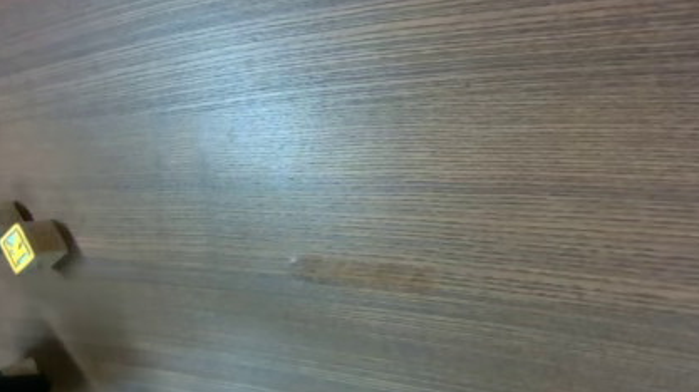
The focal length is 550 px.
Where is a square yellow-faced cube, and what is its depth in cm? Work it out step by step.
Position in the image: (32, 242)
Edges: (28, 221), (37, 267)
Size in pixels = √((37 − 28)² + (267 − 221)²) = 47 px
Real size ≈ 3.5 cm
Depth = focal length × real size / size in pixels = 550 × 3.5 / 47 = 41.0 cm
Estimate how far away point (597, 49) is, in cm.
24.4
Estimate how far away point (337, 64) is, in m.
0.297
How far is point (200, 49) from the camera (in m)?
0.332
